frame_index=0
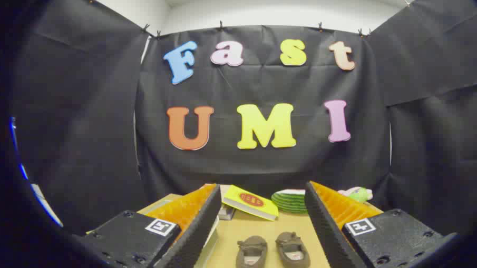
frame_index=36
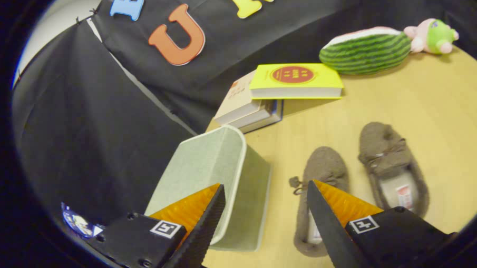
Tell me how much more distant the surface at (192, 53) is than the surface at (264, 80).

roughly 294 millimetres

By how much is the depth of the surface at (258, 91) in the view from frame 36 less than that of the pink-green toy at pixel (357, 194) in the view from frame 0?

119 millimetres

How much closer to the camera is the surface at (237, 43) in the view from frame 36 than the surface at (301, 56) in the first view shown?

333 millimetres

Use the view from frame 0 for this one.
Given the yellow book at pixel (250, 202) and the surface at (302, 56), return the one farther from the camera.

the surface at (302, 56)

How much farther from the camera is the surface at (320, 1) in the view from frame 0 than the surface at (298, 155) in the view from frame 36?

859 millimetres

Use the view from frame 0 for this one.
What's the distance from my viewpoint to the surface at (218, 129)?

roughly 1099 millimetres

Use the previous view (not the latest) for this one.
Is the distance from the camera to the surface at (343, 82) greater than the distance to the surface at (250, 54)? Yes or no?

no

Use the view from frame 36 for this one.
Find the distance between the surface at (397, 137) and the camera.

roughly 167 millimetres

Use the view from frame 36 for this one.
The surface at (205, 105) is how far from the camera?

roughly 988 millimetres

